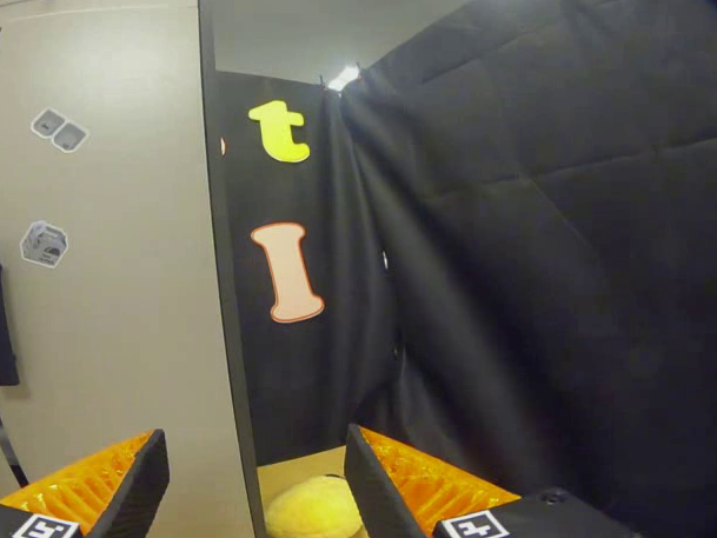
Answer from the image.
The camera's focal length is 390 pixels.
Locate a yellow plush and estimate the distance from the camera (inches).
x=313, y=511, 19.9 inches

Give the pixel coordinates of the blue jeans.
can't see any blue jeans

